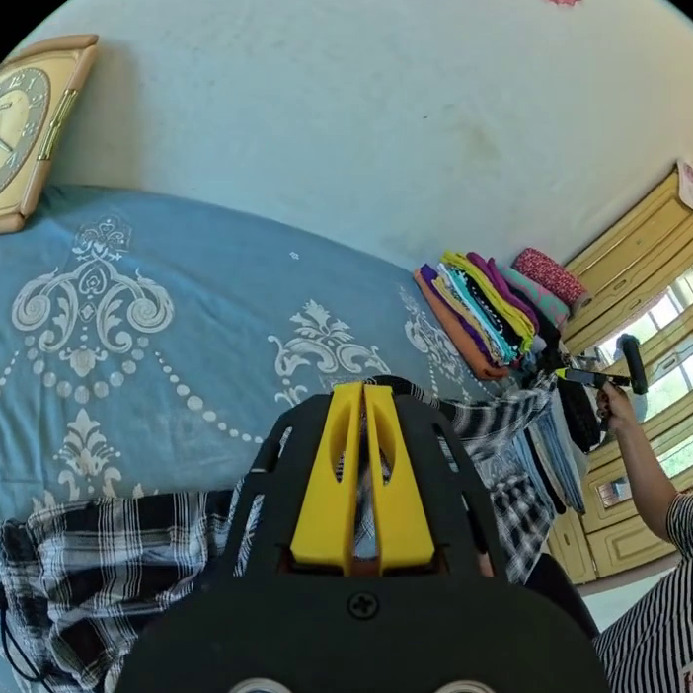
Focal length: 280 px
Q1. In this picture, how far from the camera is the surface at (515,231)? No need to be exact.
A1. 38 inches.

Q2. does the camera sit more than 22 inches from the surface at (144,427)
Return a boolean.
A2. False

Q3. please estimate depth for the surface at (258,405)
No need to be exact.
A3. 13 inches.

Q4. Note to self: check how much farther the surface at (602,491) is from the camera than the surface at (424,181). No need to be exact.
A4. 13 inches.

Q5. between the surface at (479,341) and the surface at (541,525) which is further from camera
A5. The surface at (479,341).

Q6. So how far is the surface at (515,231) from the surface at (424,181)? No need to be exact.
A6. 21 inches.

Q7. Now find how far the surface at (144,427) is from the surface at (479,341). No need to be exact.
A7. 31 inches.

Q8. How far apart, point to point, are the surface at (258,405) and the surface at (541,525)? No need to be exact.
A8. 28 inches.

